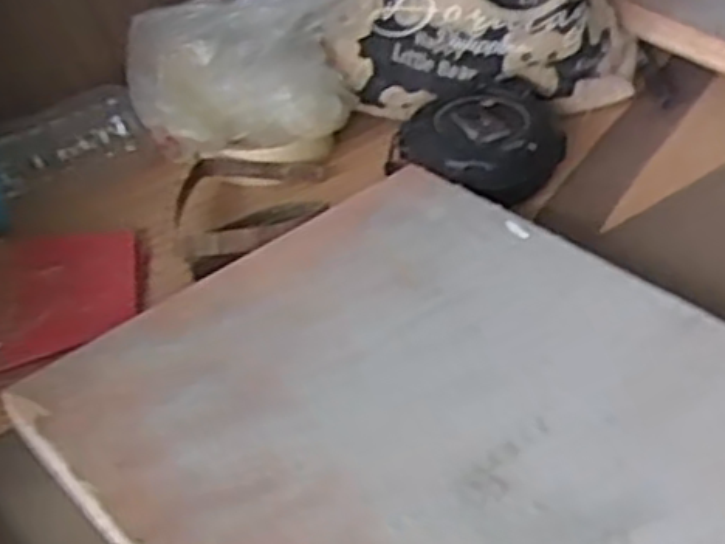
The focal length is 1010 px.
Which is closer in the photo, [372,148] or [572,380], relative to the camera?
[572,380]

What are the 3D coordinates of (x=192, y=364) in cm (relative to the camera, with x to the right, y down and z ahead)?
(-7.7, 4.2, 46.2)

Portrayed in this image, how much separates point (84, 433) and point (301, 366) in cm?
9.7

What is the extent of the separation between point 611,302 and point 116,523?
0.775ft

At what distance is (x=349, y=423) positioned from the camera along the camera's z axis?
42.4 cm

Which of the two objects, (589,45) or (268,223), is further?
(589,45)

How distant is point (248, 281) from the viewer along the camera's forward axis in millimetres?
509

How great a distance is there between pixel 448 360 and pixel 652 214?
17.2cm

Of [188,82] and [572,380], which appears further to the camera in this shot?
[188,82]

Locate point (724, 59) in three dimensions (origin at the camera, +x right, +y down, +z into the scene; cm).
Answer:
(22.4, -13.2, 61.5)

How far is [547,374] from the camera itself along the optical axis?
1.412 feet

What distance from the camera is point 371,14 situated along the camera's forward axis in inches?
23.58

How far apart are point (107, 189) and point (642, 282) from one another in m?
0.338

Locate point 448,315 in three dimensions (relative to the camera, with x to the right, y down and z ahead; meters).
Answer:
(0.040, 0.020, 0.471)

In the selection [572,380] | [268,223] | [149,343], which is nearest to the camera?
[572,380]

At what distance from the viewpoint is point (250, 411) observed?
435 millimetres

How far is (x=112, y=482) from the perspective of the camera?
1.360 ft

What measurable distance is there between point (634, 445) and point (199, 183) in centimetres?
32.7

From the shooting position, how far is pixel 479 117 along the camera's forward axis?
585 mm

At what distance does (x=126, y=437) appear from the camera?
1.413 ft

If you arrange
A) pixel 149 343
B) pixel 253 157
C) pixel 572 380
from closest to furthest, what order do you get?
pixel 572 380 < pixel 149 343 < pixel 253 157

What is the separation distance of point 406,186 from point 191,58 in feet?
0.447

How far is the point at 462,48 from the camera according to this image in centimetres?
59.6
